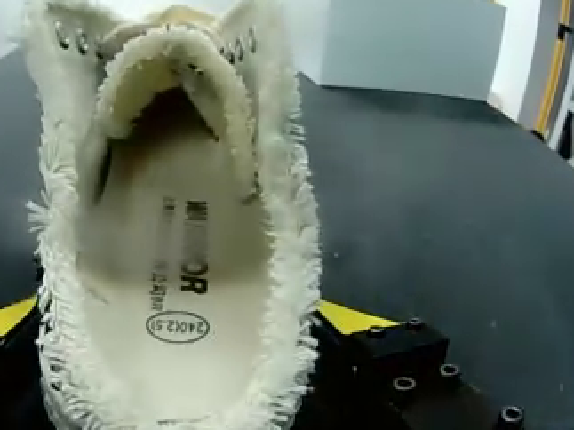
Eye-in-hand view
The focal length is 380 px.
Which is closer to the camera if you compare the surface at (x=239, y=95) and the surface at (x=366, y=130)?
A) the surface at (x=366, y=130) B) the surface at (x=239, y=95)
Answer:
B
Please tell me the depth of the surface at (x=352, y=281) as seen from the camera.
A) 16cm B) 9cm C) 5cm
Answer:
A
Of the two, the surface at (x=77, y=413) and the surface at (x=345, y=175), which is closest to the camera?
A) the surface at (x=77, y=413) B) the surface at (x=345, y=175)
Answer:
A
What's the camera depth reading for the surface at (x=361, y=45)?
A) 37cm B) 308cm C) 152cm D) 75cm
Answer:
A
